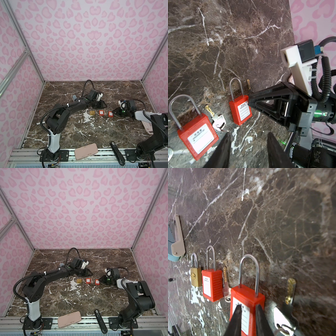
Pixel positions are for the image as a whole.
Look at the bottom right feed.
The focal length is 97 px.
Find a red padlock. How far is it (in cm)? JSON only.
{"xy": [245, 294], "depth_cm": 10.7}
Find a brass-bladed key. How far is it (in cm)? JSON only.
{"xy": [290, 287], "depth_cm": 8.9}
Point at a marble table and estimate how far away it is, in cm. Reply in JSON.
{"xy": [304, 228], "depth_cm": 8.0}
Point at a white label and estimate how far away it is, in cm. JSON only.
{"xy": [245, 319], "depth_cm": 10.4}
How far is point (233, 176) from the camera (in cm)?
13.7
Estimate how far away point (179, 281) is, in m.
0.377
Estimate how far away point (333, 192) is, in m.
0.067
